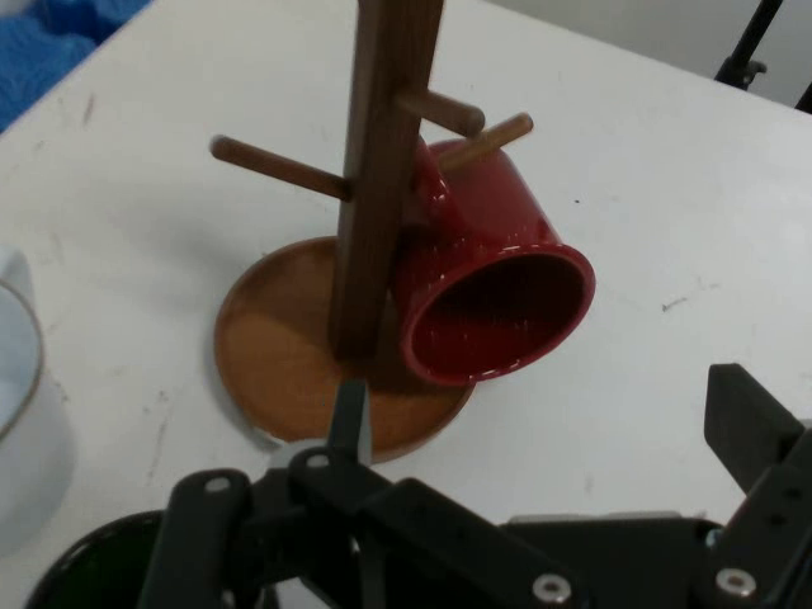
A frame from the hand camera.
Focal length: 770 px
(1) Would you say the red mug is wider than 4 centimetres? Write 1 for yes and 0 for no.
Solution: 1
